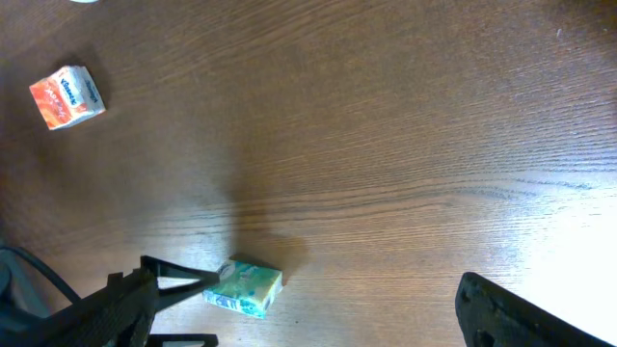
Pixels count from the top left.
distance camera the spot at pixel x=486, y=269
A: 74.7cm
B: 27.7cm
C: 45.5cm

B

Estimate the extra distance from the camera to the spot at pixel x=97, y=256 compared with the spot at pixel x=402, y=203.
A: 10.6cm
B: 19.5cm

B

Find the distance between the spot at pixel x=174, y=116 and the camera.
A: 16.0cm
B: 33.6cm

B

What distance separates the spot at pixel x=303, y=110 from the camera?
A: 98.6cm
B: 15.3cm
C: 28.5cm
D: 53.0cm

C

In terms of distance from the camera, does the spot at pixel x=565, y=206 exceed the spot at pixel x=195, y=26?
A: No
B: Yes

A

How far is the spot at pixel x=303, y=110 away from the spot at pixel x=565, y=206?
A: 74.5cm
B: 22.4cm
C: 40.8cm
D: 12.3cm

B

